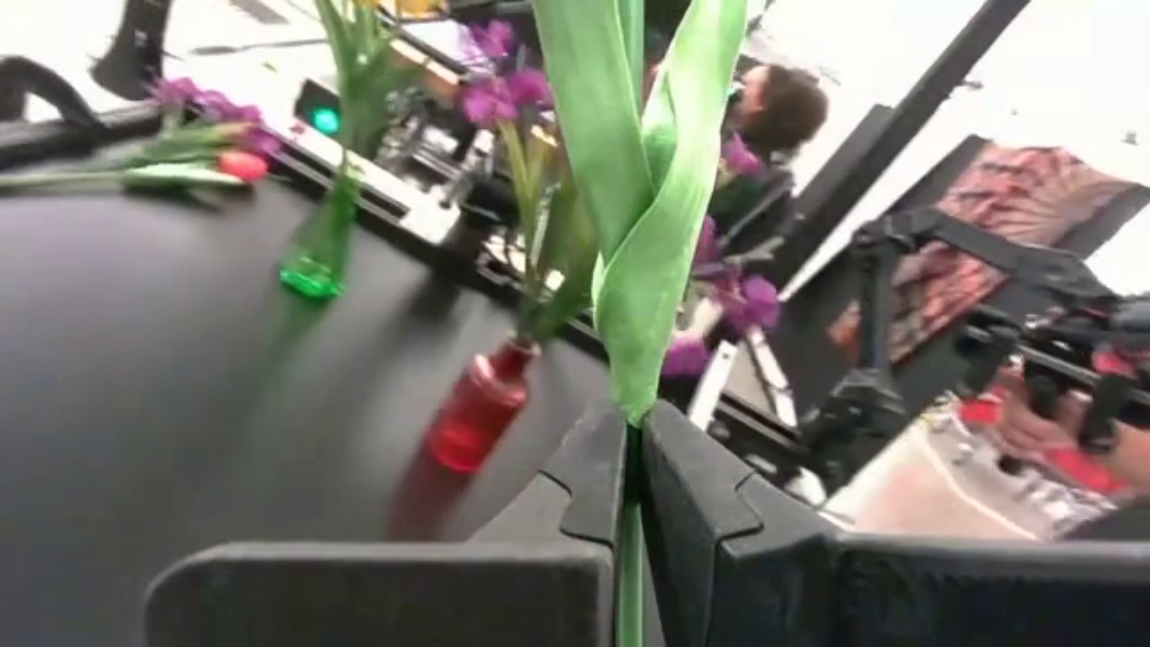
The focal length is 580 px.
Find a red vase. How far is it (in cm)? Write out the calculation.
Location: (486, 403)
Edges: (456, 382), (512, 421)
Apparent span = sqrt((512 - 456)^2 + (421 - 382)^2) = 68 px
Actual span: about 5.7 cm
Distance from the camera = focal length * actual span / apparent span = 580 * 5.7 / 68 = 48.6 cm
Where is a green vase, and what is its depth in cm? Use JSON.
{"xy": [313, 266], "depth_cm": 56.2}
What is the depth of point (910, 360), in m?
2.59
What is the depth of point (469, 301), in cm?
73.3
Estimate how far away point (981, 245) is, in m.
0.76
